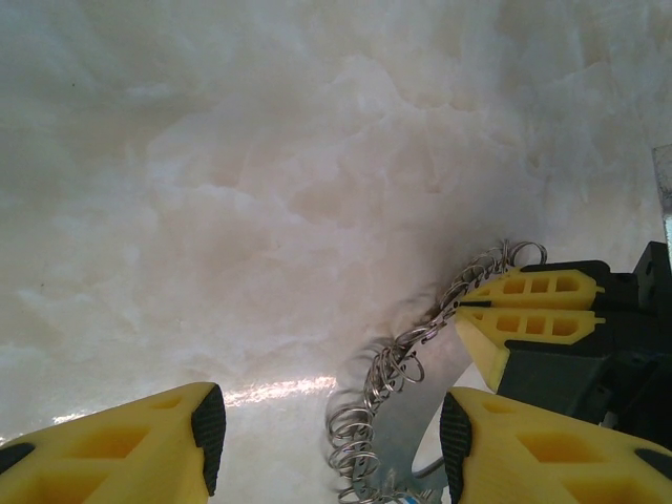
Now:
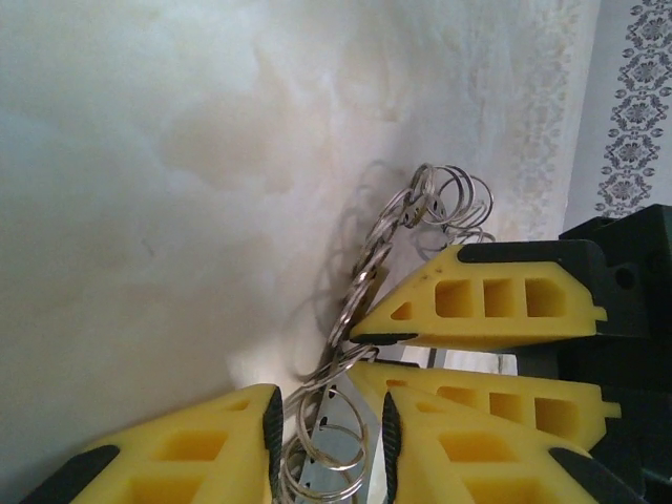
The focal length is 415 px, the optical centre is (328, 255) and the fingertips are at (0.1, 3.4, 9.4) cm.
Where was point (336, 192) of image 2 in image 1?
[384, 233]
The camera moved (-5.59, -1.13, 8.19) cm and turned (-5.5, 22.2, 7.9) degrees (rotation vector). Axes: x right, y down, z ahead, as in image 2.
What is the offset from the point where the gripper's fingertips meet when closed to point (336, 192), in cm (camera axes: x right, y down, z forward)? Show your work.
Match in image 1: (384, 233)
Lens distortion: small
Without the rotation = (384, 233) rotated by (5.5, -22.2, -7.9) degrees = (214, 195)
Shift in x = 214 − 336 = -122 px
Pixels from centre = 214 − 328 = -114 px
Depth = (focal length × move right − pixels from centre × move ahead) ÷ shift = (415 × (-5.59) − (-114) × 8.19) ÷ (-122) = (-2319.85 − (-933.66)) ÷ (-122) = -1386.19 ÷ (-122) = 11.4 cm
Right of the camera = (x − centre x) × depth ÷ focal length = (336 − 328) × 11.4 ÷ 415 = 0.2 cm
Down from the camera = (y − centre y) × depth ÷ focal length = (192 − 255) × 11.4 ÷ 415 = -1.7 cm
From the fingertips = (right, down, depth) − fingertips = (0.2, -1.7, 11.4) − (0.1, 3.4, 9.4) = (0.1, -5.1, 2.0) cm
Is that point where the fingertips would close? no
